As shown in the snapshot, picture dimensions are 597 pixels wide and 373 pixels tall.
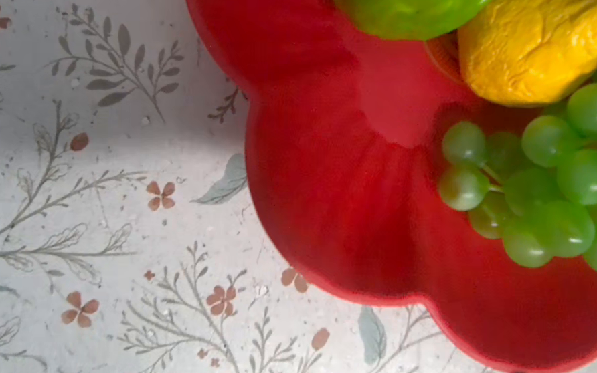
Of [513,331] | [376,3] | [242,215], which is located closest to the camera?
[376,3]

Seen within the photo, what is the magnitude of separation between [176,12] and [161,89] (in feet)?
0.101

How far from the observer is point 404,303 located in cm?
15.7

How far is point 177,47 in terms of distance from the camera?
0.185 meters

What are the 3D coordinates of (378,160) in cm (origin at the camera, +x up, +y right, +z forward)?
(1.1, 3.5, 19.7)

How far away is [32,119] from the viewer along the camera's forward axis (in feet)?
0.588

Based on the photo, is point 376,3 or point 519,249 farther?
point 519,249

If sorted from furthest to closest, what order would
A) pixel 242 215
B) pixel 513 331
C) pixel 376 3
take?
pixel 242 215, pixel 513 331, pixel 376 3

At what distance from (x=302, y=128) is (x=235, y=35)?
41 mm

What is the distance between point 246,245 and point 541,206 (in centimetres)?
11.6

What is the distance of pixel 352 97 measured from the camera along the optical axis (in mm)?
195

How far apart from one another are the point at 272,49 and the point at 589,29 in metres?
0.107

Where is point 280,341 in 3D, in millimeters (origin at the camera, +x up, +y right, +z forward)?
(-63, -8, 204)

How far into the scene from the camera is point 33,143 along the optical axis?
0.180 metres

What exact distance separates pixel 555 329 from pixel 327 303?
0.290ft

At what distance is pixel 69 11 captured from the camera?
0.581 ft

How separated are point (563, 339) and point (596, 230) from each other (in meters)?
0.041

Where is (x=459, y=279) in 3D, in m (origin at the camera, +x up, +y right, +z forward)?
(-0.033, 0.063, 0.180)

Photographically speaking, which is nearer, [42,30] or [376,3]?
[376,3]

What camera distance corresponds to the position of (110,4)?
179mm

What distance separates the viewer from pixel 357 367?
211 millimetres

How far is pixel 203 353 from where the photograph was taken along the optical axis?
0.655ft
